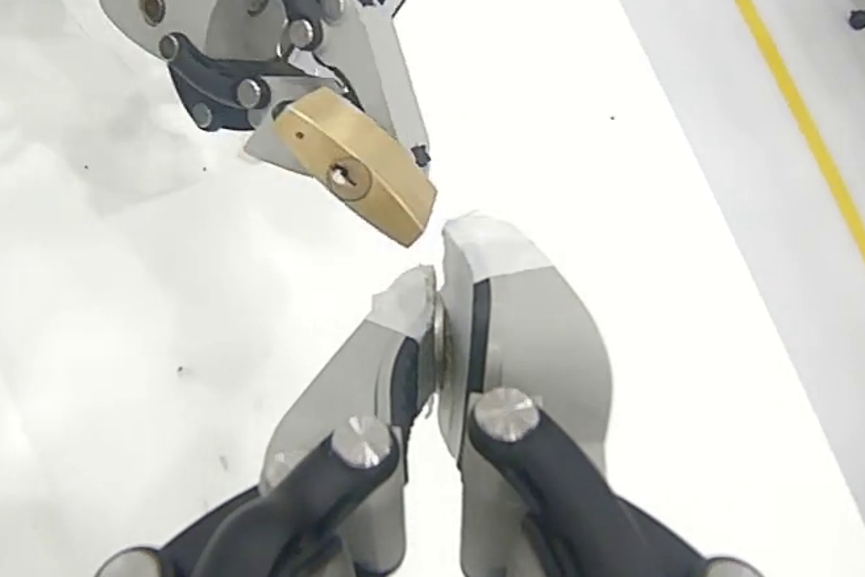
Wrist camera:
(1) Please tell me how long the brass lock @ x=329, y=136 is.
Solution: ~1.8 in
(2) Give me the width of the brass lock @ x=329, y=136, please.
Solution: ~0.9 in
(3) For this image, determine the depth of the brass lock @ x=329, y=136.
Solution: ~6.1 in
